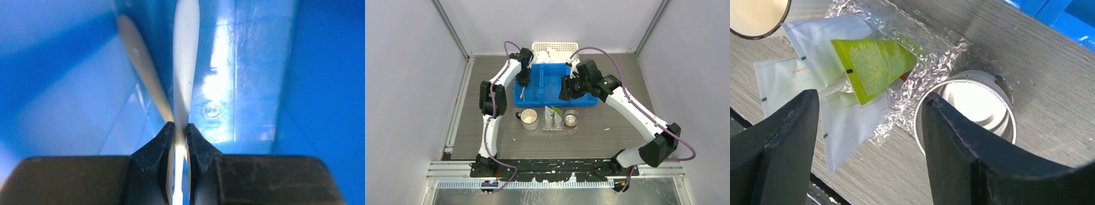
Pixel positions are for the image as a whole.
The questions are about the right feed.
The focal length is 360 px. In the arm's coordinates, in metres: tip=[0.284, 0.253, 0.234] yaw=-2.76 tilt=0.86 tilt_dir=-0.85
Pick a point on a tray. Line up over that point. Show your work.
Tray: pixel (859, 1)
Going straight down, the gripper lands at: (933, 66)
Error right in the image ≈ -0.065 m
Error up in the image ≈ 0.052 m
Image right, in the arm's axes = (cos(yaw), sin(yaw)) = (cos(-2.76), sin(-2.76)) = (-0.928, -0.372)
Image up, in the arm's axes = (-sin(yaw), cos(yaw)) = (0.372, -0.928)
Move = error right · image right + error up · image up = -0.065 · (-0.928, -0.372) + 0.052 · (0.372, -0.928) = (0.080, -0.024) m
Goal = tip + move = (0.284, 0.253) + (0.080, -0.024) = (0.364, 0.229) m
Length of the move = √(0.080² + (-0.024)²) = 0.084 m
Lined up to begin with (within 0.02 m)? 0.084 ≥ 0.02, so no
